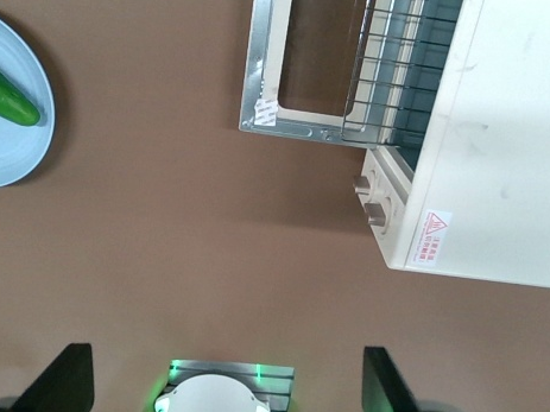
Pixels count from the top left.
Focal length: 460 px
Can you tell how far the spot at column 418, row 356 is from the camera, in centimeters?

73.8

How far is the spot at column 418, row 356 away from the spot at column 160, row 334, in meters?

0.407

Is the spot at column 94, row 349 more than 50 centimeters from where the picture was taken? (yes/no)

yes

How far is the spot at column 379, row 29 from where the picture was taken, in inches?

19.0

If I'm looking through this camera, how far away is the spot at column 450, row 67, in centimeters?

34.0

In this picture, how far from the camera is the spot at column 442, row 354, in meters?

0.737

